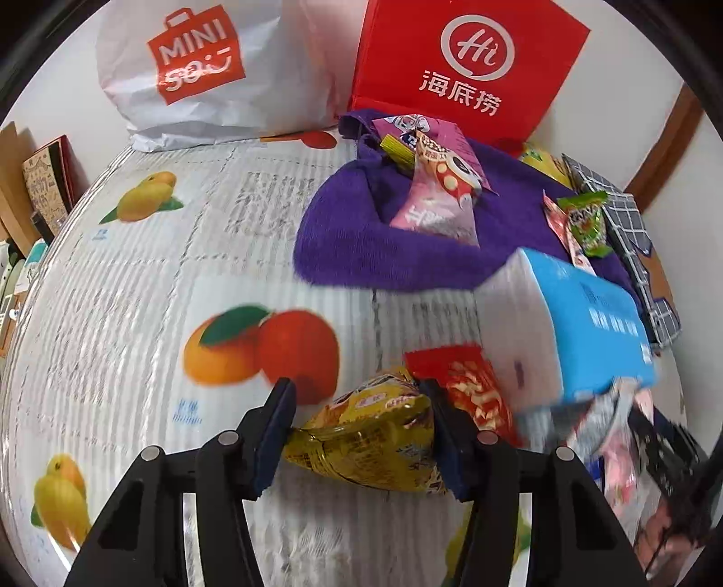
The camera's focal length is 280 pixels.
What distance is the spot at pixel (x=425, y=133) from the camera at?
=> 0.187 m
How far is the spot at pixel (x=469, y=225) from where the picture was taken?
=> 0.162 m
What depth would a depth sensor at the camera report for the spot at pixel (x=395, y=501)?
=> 0.110 m
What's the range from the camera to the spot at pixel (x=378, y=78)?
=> 0.214 m
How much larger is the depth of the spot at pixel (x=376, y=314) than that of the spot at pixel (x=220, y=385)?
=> 0.037 m
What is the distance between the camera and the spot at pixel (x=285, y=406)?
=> 0.098 m
